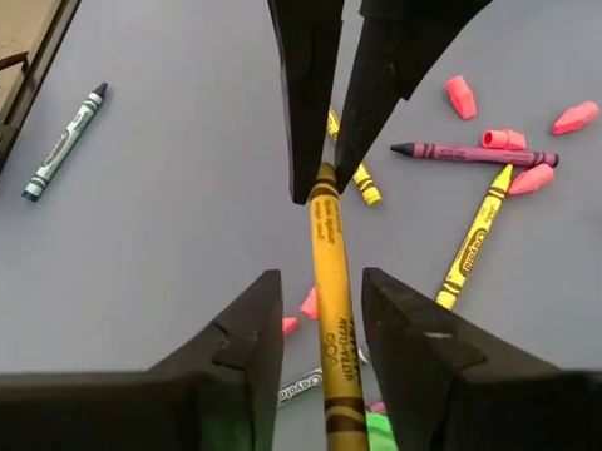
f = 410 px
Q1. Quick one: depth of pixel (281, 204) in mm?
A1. 243 mm

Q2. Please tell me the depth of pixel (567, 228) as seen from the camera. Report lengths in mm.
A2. 230 mm

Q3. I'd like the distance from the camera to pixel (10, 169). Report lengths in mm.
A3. 263 mm

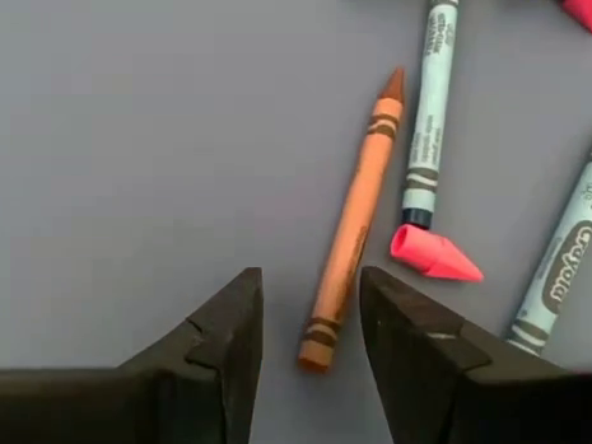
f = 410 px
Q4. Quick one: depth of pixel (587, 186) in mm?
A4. 123 mm

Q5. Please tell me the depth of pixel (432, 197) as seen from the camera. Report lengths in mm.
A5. 117 mm

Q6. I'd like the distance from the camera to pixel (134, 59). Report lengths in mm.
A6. 122 mm

